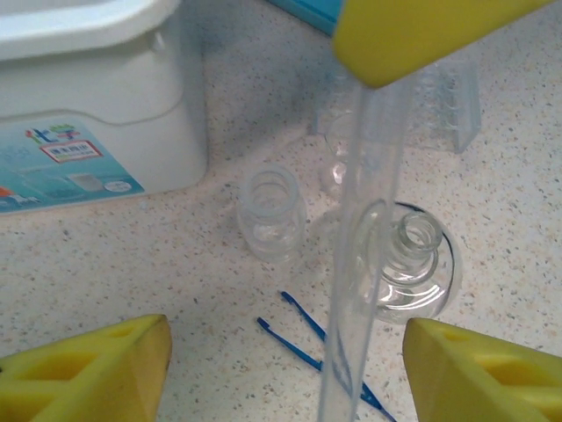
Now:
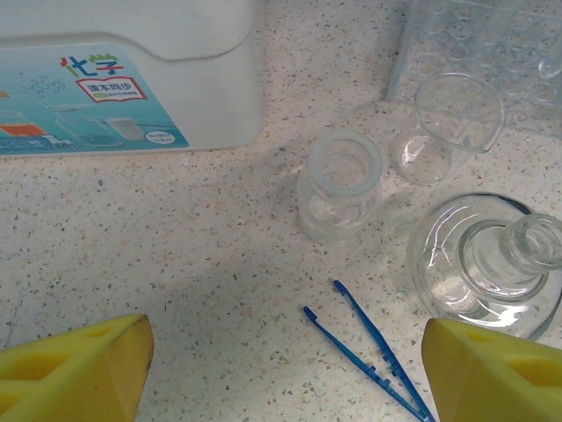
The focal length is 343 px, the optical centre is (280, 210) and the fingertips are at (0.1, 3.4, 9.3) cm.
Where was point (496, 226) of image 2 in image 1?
[390, 227]
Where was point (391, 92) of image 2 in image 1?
[314, 128]
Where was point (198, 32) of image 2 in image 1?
[139, 101]
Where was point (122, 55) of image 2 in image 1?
[78, 124]
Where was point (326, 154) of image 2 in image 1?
[255, 185]
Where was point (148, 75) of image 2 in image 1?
[102, 137]
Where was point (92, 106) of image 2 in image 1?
[55, 166]
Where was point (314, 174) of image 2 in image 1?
[245, 202]
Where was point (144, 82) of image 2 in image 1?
[99, 143]
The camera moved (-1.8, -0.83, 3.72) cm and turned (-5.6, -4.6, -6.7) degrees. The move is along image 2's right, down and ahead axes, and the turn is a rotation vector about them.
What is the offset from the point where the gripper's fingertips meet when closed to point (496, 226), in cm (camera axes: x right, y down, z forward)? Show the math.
In image 1: (390, 227)
Lens distortion: small
With the camera's turn undone = (390, 227) rotated by (5.6, 4.6, 6.7) degrees = (420, 208)
Shift in x = 420 - 496 = -76 px
Pixels from centre = 420 - 280 = 140 px
Depth = (focal length × move right - pixels from centre × move ahead) / shift = (343 × (-1.8) - 140 × 3.72) / (-76) = (-617.4 - 520.8) / (-76) = -1138.2 / (-76) = 15.0 cm
Right of the camera ≈ 9.6 cm
Down from the camera ≈ 0.7 cm
From the fingertips = (right, down, depth) - fingertips = (9.6, 0.7, 15.0) - (0.1, 3.4, 9.3) = (9.5, -2.7, 5.7) cm
Between the fingers? no
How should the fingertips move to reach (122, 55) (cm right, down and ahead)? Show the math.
In image 1: (78, 124)
Lens distortion: small
With the camera's turn undone = (78, 124) rotated by (5.6, 4.6, 6.7) degrees = (121, 70)
Shift in y = 70 - 55 = 15 px
Pixels from centre = 70 - 210 = -140 px
Depth = (focal length × move down - pixels from centre × move ahead) / shift = (343 × (-0.83) - (-140) × 3.72) / 15 = (-284.69 - (-520.8)) / 15 = 236.11 / 15 = 15.7 cm
Right of the camera = (x - centre x) × depth / focal length = (122 - 280) × 15.7 / 343 = -7.2 cm
Down from the camera = (y - centre y) × depth / focal length = (55 - 210) × 15.7 / 343 = -7.1 cm
From the fingertips = (right, down, depth) - fingertips = (-7.2, -7.1, 15.7) - (0.1, 3.4, 9.3) = (-7.3, -10.5, 6.4) cm
Between the fingers? no
